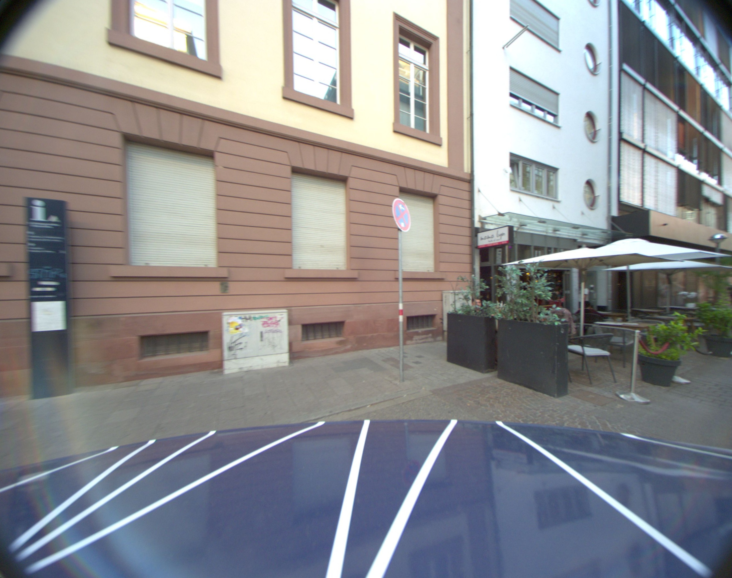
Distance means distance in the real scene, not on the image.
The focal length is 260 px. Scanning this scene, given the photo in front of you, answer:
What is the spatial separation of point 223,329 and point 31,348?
7.54ft

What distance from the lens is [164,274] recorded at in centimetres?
461

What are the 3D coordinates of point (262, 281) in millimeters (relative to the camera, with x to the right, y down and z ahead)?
(-2082, -212, 5110)

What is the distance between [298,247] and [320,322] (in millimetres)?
1708

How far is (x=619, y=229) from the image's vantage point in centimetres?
1112

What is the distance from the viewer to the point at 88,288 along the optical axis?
13.1 ft

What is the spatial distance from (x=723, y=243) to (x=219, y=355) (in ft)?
60.5

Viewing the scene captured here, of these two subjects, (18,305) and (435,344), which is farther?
(435,344)

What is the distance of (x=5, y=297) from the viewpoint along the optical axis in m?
3.61

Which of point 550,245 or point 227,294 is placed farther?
point 550,245

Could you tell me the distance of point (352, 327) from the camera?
5.93m

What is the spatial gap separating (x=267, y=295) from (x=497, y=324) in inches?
171

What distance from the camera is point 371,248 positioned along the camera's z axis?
6.16 m

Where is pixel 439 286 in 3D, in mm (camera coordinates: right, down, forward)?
(2017, -150, 7152)

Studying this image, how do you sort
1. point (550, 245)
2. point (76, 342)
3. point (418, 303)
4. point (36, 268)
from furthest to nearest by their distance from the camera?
point (550, 245) → point (418, 303) → point (76, 342) → point (36, 268)

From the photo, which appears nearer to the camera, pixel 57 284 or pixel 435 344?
pixel 57 284

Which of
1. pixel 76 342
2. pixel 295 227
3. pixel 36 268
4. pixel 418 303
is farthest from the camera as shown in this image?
pixel 418 303

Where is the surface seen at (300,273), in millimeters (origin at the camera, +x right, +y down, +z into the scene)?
(-1480, -407, 5672)

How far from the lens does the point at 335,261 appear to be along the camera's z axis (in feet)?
19.8

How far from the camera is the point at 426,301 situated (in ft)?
22.6

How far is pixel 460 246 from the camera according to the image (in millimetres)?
7404

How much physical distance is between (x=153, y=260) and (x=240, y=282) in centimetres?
145

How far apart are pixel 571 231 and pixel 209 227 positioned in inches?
481
